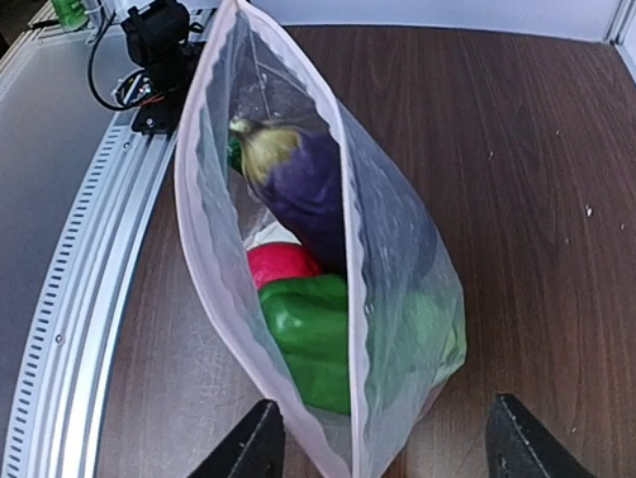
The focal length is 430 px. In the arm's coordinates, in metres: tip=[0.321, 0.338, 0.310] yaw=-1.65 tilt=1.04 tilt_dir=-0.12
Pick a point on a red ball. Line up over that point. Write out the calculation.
Red ball: pixel (274, 261)
Where the gripper would land: (365, 449)
Offset right in the image ≈ -0.060 m
Offset up in the image ≈ 0.107 m
Image right, in the arm's axes = (cos(yaw), sin(yaw)) = (cos(-1.65), sin(-1.65)) = (-0.079, -0.997)
Image up, in the arm's axes = (-sin(yaw), cos(yaw)) = (0.997, -0.079)
Move = offset right × image right + offset up × image up = -0.060 × (-0.079, -0.997) + 0.107 × (0.997, -0.079) = (0.111, 0.051) m
Goal = tip + move = (0.321, 0.338) + (0.111, 0.051) = (0.432, 0.389) m
Length of the move = √(0.111² + 0.051²) = 0.122 m
Lined up before moving (within 0.02 m)? 0.122 ≥ 0.02, so no
